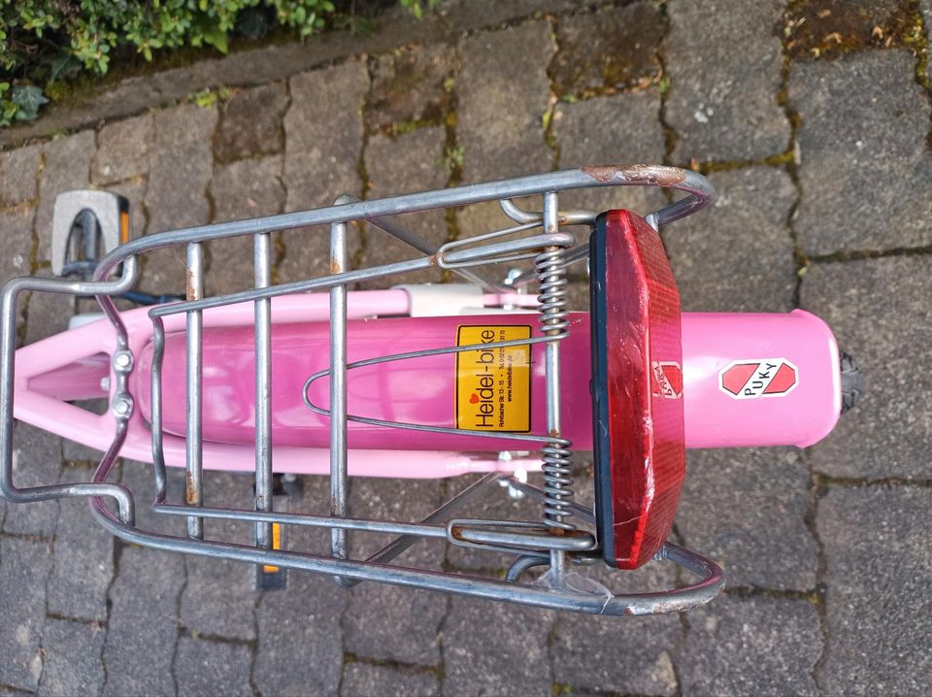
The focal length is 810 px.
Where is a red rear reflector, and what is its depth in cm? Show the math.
Position in the image: (634, 388)
Opposite edges: (628, 211), (637, 566)
Size in pixels = √((637 − 628)² + (566 − 211)²) = 355 px
Real size ≈ 11.2 cm
Depth = focal length × real size ÷ size in pixels = 810 × 11.2 ÷ 355 = 25.6 cm
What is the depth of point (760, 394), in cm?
31.1
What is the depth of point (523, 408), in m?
0.298
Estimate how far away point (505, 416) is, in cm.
30.0
